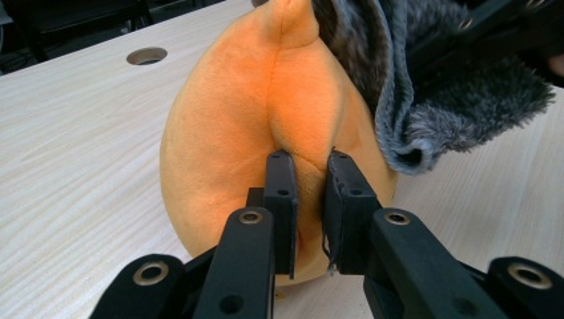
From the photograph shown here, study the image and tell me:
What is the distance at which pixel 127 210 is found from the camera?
0.203m

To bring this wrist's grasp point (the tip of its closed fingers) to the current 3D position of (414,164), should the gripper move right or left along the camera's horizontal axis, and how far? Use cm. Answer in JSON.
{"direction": "right", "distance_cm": 5.1}

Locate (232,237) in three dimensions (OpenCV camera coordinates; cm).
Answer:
(-1.1, 1.7, 6.4)

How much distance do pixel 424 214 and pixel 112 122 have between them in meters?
0.281

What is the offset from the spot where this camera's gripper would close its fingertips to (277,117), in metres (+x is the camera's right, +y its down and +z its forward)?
(-0.011, -0.022, -0.014)

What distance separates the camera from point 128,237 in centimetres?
18.8

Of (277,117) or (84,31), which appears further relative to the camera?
(84,31)

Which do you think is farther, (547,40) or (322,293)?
(322,293)

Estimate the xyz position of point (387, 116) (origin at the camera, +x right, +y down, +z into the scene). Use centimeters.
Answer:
(4.5, -1.9, 12.3)

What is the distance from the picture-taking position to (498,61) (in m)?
0.123

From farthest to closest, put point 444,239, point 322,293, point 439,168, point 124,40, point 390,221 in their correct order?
point 124,40 → point 439,168 → point 444,239 → point 322,293 → point 390,221

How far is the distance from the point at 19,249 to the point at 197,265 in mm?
190

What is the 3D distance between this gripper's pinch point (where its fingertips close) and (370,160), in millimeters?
29

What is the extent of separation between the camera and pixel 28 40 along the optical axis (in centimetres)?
108.0

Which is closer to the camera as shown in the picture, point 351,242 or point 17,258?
point 351,242

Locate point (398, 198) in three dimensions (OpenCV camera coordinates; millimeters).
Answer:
(85, 29, 212)

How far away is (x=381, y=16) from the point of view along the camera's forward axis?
0.400 feet

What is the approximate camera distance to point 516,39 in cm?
10.5

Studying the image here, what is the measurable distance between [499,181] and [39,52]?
150.0 cm

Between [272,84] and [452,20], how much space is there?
0.269 ft

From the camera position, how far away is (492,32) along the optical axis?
4.26 inches

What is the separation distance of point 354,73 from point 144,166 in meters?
0.180

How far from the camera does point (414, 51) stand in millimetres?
125

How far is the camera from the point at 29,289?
0.541 ft

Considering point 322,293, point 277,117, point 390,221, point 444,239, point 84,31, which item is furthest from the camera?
point 84,31

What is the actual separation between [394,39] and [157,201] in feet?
0.599

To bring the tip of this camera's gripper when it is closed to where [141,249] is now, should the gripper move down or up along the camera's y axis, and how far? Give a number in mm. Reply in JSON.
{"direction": "down", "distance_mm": 49}
